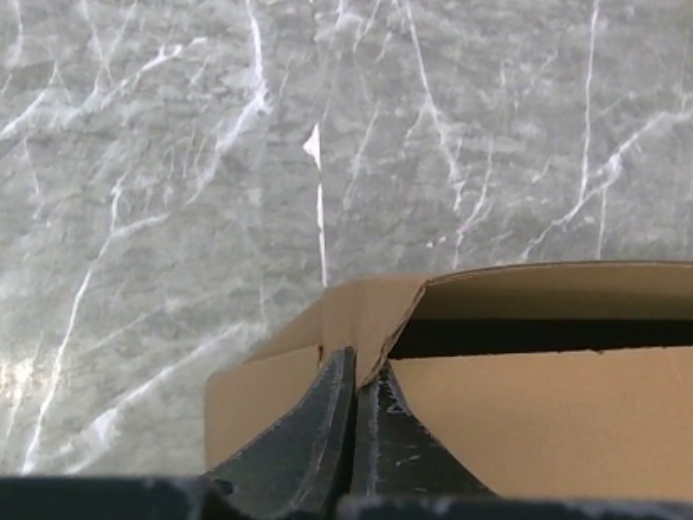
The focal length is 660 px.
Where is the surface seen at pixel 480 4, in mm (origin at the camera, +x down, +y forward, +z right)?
(-180, 466, 95)

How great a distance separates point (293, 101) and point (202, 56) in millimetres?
55

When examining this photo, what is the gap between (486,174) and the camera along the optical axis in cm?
43.0

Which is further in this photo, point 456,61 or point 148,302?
point 456,61

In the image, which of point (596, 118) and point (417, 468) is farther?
point (596, 118)

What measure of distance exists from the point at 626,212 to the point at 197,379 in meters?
0.324

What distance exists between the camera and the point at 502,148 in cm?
44.1

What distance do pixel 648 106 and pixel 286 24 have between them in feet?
0.957

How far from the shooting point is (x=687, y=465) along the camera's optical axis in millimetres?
196

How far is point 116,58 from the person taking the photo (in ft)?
1.181

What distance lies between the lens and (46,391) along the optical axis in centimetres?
30.7

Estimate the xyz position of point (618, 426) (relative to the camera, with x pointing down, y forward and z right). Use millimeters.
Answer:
(49, 187, 80)

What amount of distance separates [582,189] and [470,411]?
1.088 ft

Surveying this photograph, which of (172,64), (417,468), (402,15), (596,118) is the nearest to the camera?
(417,468)

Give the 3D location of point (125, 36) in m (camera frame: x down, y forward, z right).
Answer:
(-0.119, 0.365, -0.118)

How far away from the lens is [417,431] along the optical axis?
3.78 inches

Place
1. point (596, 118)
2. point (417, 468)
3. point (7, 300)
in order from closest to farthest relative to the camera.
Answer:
point (417, 468) → point (7, 300) → point (596, 118)

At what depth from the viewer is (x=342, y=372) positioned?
0.417 feet

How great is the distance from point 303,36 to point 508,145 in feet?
0.499

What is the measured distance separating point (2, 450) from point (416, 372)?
0.220 m

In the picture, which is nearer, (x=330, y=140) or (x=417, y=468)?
(x=417, y=468)

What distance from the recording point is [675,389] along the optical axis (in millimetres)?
196

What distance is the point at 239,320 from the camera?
1.141 ft
